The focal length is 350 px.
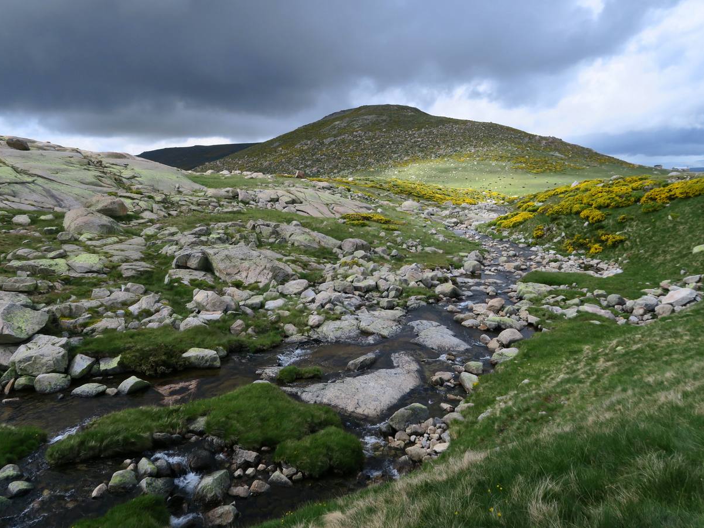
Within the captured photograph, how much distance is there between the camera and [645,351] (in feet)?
47.6

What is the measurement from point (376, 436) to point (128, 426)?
8741mm

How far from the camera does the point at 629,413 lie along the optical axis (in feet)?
28.8

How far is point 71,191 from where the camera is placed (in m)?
40.7

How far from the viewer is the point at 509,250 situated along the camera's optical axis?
41.5 meters

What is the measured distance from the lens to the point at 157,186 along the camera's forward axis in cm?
5252

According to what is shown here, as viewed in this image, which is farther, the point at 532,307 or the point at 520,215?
the point at 520,215

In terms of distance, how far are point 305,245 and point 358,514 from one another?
3131 centimetres

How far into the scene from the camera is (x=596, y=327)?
63.4ft

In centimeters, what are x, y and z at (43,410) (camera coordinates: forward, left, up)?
(1316, 1199, -571)

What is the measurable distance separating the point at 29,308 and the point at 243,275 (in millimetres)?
13109

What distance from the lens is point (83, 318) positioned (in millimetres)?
18907

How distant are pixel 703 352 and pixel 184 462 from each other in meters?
18.0

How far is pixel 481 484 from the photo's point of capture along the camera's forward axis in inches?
237

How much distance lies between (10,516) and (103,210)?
114 ft

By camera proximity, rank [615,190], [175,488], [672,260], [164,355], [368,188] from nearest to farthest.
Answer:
1. [175,488]
2. [164,355]
3. [672,260]
4. [615,190]
5. [368,188]

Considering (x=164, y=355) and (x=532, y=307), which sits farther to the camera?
(x=532, y=307)

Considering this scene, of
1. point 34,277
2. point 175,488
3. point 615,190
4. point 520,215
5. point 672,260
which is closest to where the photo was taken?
point 175,488

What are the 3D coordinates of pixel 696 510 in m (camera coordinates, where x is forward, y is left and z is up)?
(4.23, -3.90, -2.79)

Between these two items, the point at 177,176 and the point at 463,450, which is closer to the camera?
the point at 463,450

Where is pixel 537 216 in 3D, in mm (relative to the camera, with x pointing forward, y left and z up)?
(46758, -23606, 6139)

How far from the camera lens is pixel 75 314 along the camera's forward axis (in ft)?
63.9

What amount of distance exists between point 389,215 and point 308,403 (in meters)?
45.8
